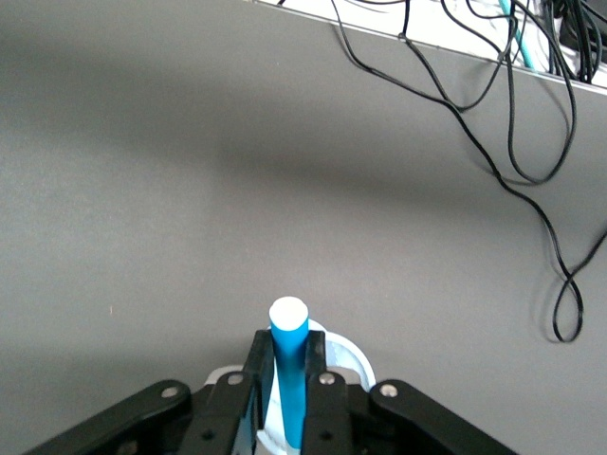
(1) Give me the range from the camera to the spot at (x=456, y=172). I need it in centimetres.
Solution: Somewhere near 40.8cm.
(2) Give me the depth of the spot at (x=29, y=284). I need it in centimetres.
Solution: I'd say 31.9cm.
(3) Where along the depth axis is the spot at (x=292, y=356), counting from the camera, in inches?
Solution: It's 5.9in away.
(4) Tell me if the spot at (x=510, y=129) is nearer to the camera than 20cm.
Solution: nope
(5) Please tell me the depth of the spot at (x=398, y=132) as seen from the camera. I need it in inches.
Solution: It's about 15.9in away.
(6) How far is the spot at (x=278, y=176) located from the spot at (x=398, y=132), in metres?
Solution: Roughly 0.144m.
